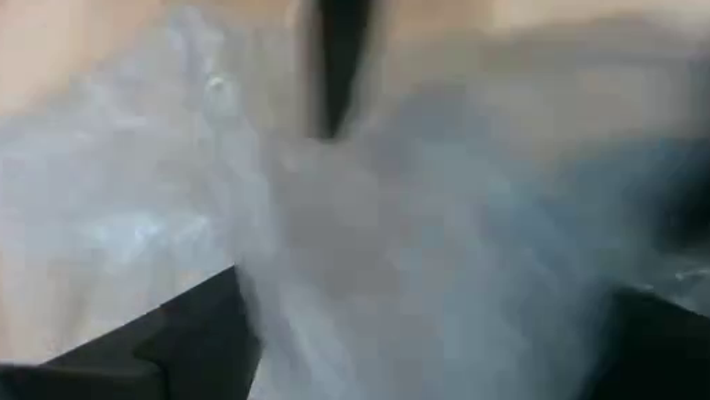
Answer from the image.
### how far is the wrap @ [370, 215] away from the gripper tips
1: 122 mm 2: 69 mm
2: 69 mm

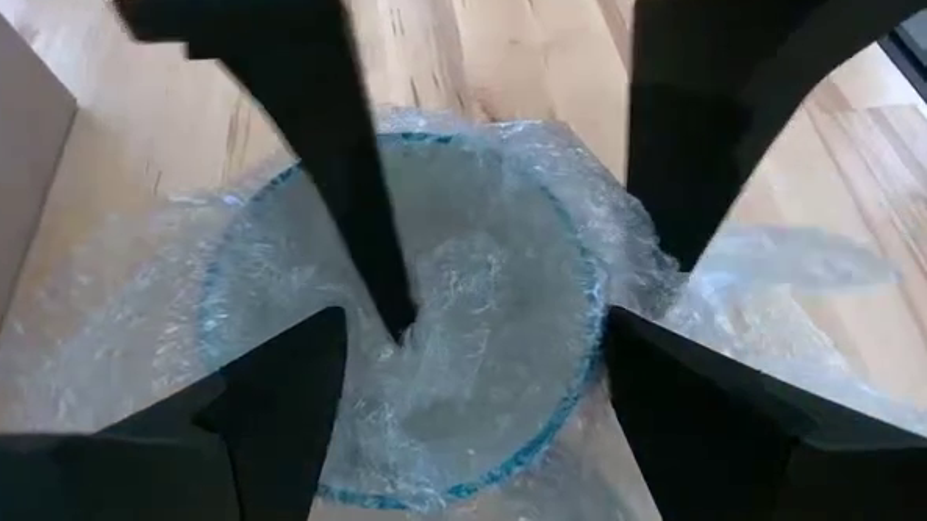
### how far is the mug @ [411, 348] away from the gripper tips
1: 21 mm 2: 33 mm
1: 21 mm

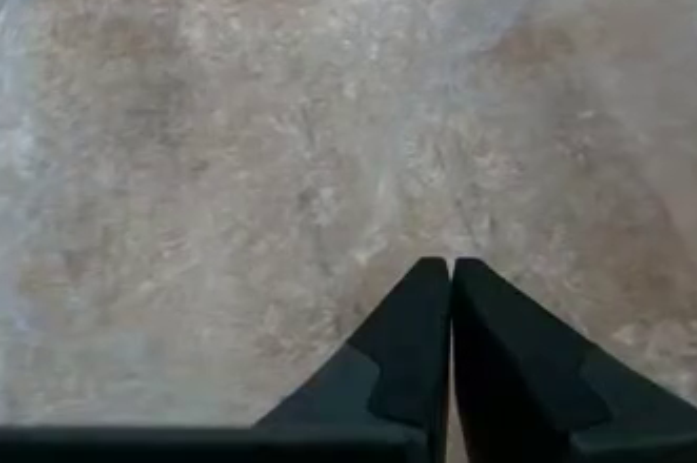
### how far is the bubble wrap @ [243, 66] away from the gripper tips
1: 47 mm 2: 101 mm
2: 101 mm

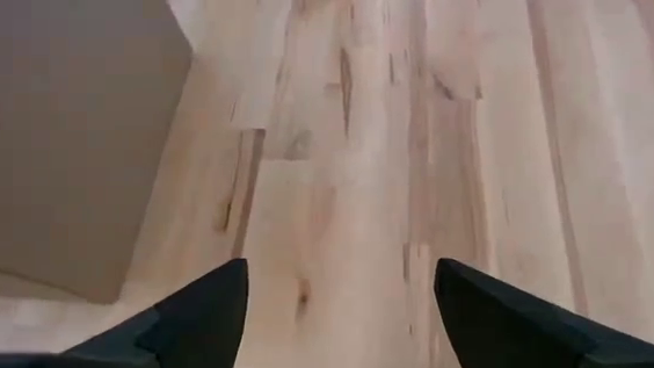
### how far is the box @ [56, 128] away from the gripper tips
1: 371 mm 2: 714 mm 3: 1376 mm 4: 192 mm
4: 192 mm

